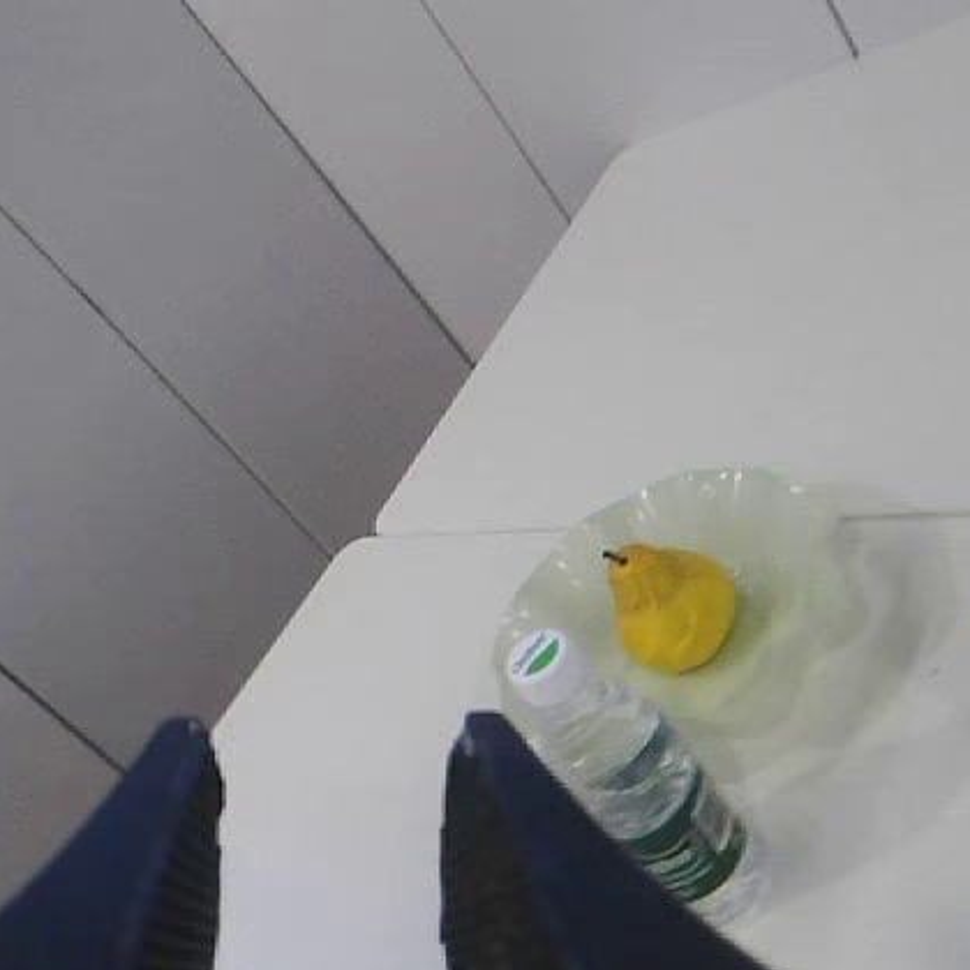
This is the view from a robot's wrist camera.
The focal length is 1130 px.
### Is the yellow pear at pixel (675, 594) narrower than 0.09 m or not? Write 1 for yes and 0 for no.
1

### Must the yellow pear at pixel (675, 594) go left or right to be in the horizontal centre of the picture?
left

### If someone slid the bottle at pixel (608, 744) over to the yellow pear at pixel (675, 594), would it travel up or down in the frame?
up

